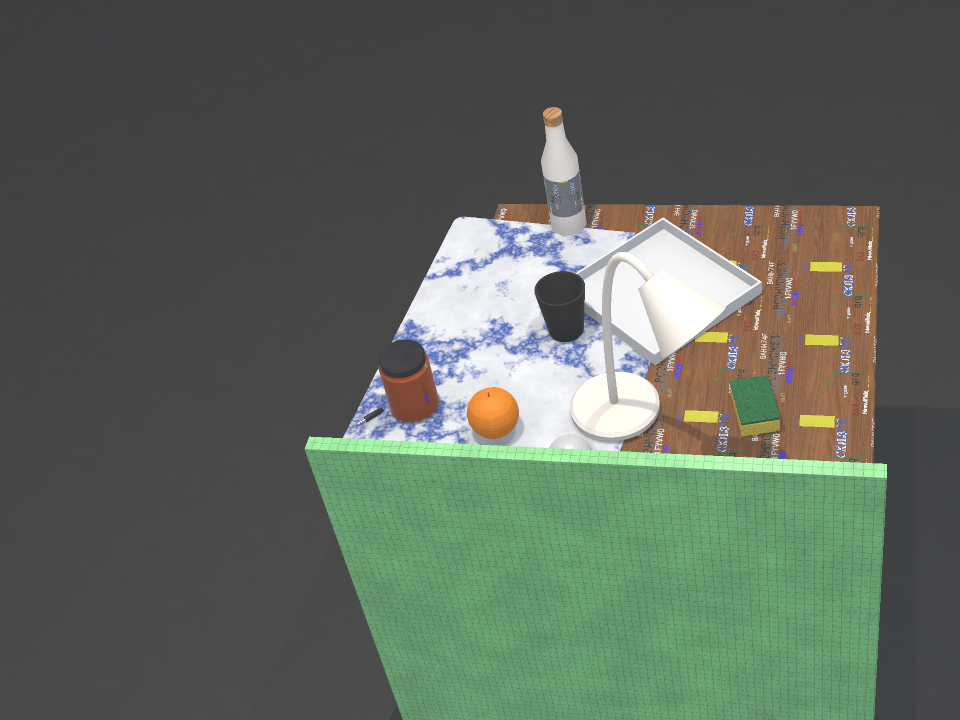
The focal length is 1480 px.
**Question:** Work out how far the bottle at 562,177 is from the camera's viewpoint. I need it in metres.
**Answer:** 2.40

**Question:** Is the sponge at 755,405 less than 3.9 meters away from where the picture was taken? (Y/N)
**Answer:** Y

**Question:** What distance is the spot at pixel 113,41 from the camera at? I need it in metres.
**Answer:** 4.47

